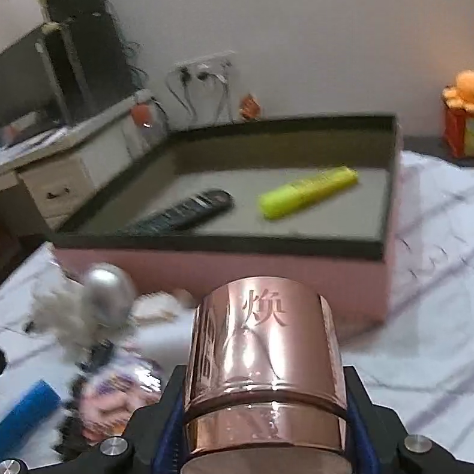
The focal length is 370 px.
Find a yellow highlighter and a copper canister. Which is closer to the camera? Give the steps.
Yellow highlighter: pixel (291, 198), depth ≈ 31.8 cm
Copper canister: pixel (264, 377), depth ≈ 8.4 cm
Compare the depths: 8.4 < 31.8
Closer: copper canister
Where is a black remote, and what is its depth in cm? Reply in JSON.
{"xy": [197, 209], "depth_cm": 33.4}
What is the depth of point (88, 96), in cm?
102.0
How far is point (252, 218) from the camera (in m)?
0.330
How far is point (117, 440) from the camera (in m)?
0.075
